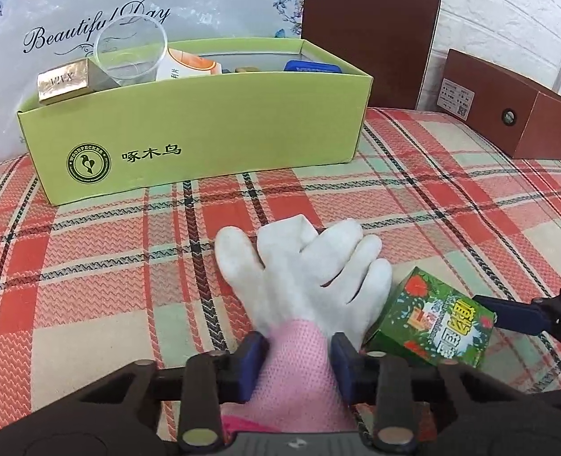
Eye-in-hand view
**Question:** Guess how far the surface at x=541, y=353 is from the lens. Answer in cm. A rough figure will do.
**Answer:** 16 cm

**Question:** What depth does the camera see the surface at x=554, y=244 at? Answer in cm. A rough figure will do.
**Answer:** 26 cm

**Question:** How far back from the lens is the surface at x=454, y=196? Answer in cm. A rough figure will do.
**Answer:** 29 cm

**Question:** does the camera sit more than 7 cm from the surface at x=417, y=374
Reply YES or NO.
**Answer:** YES

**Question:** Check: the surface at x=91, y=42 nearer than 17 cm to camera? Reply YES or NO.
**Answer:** NO

